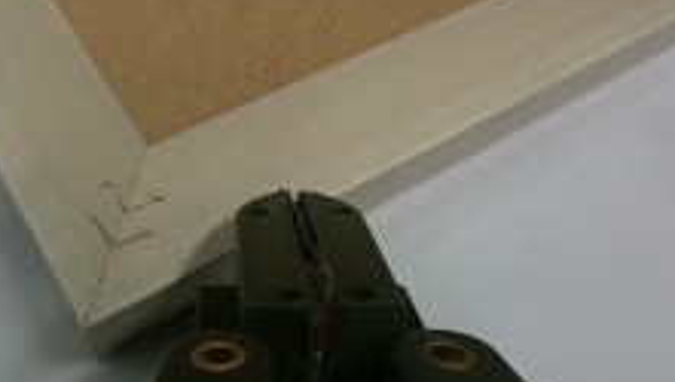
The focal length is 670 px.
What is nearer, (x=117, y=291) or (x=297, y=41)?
(x=117, y=291)

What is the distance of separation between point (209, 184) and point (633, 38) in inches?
5.07

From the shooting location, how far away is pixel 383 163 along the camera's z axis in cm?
14.7

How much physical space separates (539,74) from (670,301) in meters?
0.069

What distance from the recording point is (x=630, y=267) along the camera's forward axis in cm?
19.0

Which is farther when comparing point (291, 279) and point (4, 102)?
point (4, 102)

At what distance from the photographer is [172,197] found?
4.96 inches

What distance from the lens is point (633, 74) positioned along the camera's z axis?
0.227 metres

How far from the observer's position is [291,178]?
5.45 inches

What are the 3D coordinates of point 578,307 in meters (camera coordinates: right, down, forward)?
(0.061, 0.030, 0.179)

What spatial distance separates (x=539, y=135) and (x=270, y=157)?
9.6 cm

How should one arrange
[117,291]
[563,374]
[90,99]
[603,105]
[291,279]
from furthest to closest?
[603,105]
[563,374]
[90,99]
[117,291]
[291,279]

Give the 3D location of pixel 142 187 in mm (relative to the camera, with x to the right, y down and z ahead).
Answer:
(-38, -1, 125)

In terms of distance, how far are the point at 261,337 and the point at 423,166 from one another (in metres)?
0.097

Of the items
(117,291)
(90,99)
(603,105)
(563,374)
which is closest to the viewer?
(117,291)

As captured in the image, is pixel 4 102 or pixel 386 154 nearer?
pixel 4 102

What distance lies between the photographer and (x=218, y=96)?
16.5cm

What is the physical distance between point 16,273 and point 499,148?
134 millimetres

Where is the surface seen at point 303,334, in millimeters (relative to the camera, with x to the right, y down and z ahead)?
(-4, 17, 80)

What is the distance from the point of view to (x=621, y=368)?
0.570ft

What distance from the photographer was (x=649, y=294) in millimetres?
187

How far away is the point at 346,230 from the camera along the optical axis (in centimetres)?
9.9
